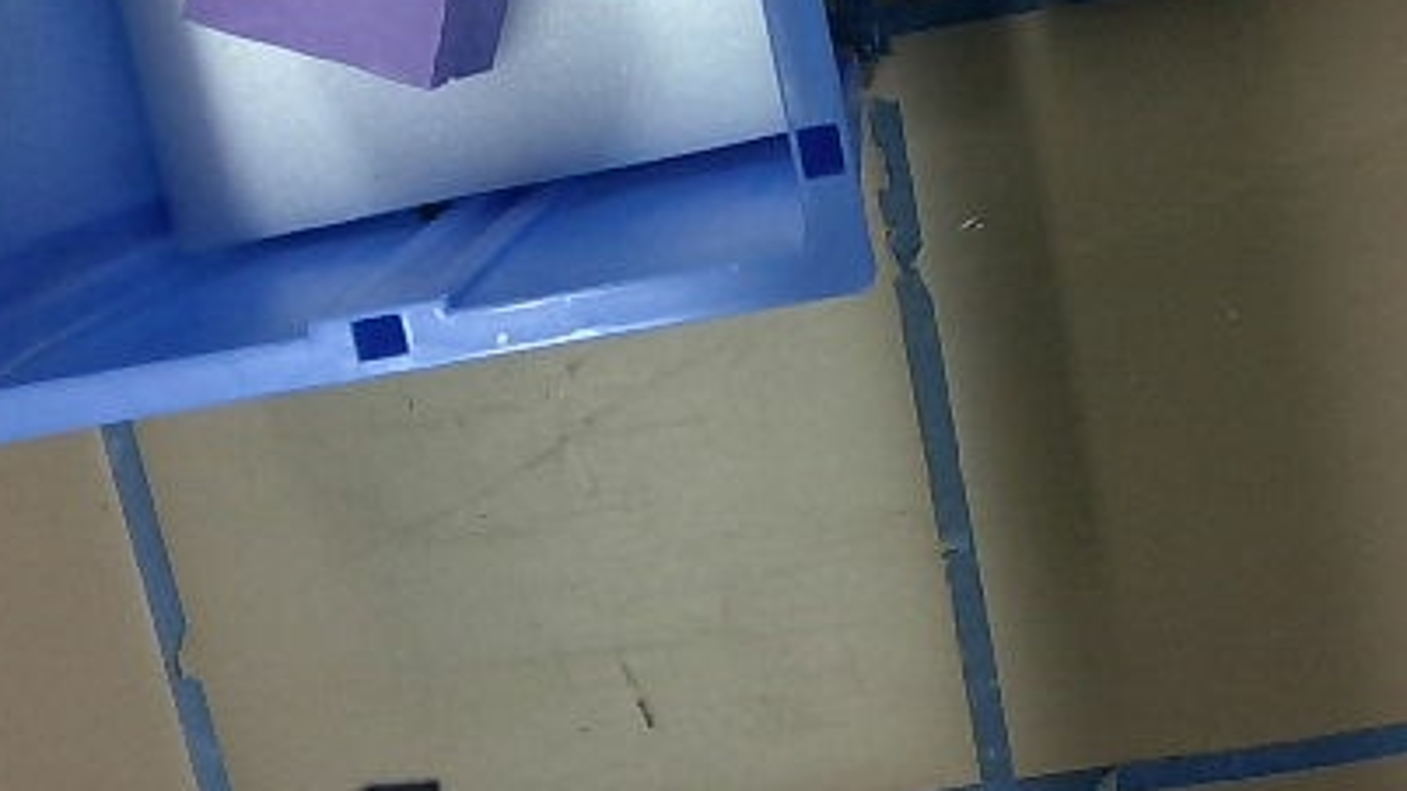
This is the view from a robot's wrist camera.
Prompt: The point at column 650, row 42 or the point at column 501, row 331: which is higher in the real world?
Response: the point at column 501, row 331

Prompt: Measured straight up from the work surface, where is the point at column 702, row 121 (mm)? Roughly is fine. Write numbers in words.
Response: thirty-five millimetres

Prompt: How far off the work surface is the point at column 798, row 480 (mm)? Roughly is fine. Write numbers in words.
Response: zero millimetres

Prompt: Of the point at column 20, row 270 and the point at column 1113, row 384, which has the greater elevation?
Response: the point at column 20, row 270

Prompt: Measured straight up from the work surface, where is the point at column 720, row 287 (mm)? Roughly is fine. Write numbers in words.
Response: one hundred thirty-five millimetres

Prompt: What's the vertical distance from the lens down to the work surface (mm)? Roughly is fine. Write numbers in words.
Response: four hundred fifty-two millimetres

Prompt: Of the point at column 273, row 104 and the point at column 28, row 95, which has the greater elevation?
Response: the point at column 28, row 95

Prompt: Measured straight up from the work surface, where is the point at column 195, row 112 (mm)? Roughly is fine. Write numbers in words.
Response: thirty-seven millimetres

